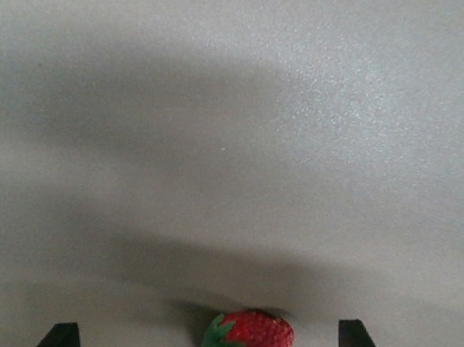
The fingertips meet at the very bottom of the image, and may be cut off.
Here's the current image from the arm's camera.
Query: What forward advance puts the fingertips level with the strawberry at (247, 342)?
Result: 1.0 centimetres
Query: I need to center on the strawberry at (247, 342). Shift left or right?
Result: right
Query: State the up/down offset of the strawberry at (247, 342) from the gripper's pointing line in the gripper's frame.
Result: down 0.6 centimetres
